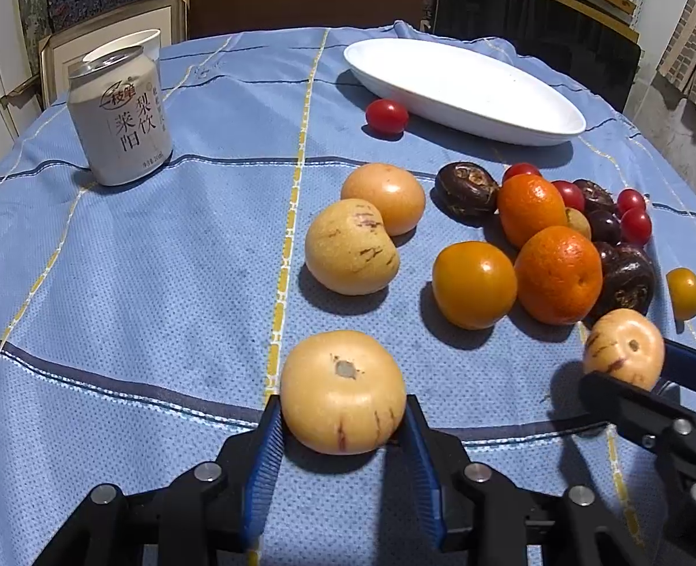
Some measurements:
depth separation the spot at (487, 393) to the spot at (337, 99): 16.0 cm.
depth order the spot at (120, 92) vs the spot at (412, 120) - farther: The spot at (412, 120).
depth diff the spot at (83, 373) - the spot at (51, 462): 2.7 cm.
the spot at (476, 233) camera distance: 19.6 cm.
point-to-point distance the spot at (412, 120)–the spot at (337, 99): 7.3 cm.
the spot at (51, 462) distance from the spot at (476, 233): 24.7 cm.
